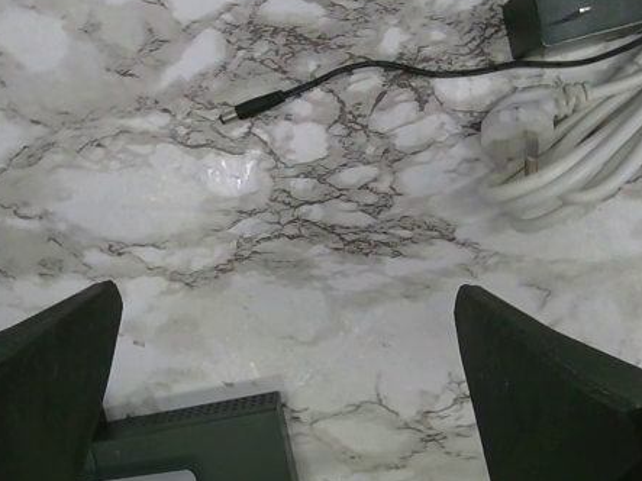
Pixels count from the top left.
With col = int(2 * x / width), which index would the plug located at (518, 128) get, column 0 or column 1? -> Column 1.
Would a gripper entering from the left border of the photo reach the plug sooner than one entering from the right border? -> No.
